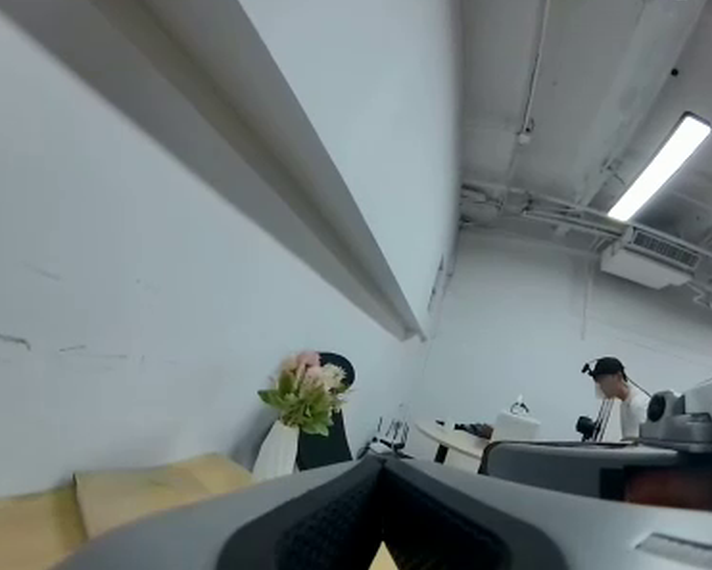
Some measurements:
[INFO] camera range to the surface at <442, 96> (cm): 145.8
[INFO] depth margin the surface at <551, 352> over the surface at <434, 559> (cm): 310.9
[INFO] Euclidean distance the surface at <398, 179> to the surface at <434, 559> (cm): 112.5
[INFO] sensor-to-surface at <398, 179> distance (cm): 106.9
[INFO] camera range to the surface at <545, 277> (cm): 351.5
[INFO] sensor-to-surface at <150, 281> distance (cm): 47.1
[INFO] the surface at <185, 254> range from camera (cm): 53.1
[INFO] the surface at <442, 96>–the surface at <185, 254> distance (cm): 157.7
